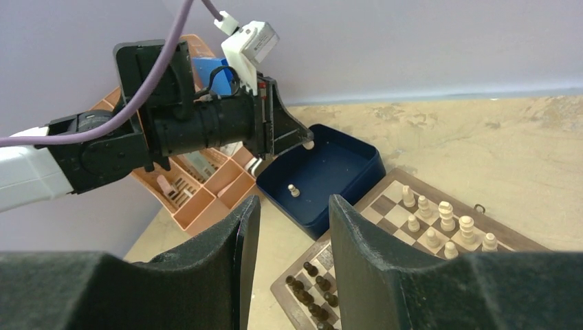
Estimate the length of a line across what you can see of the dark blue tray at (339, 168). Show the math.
Actual size ~ 20.0 cm
Edge pixels: (283, 212), (358, 140)
Apparent size = sqrt((358 - 283)**2 + (212 - 140)**2) = 104 px
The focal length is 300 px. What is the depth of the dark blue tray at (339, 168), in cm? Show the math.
Depth = focal length * actual size / apparent size = 300 * 20.0 / 104 = 57.7 cm
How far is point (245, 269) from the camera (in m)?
0.104
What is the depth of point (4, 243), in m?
0.574
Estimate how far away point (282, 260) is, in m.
0.516
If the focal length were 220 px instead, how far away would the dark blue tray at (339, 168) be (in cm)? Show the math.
Depth = focal length * actual size / apparent size = 220 * 20.0 / 104 = 42.3 cm
